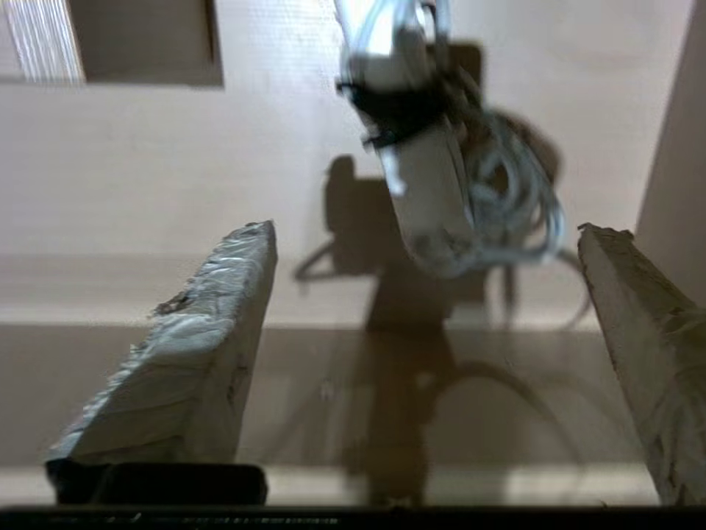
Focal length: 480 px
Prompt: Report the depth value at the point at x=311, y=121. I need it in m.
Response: 0.270 m

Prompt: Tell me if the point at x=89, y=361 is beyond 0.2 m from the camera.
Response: yes

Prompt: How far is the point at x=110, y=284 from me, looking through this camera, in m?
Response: 0.315 m

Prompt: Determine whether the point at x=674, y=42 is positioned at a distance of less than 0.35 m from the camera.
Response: yes

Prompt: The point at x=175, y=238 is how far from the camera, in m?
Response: 0.302 m

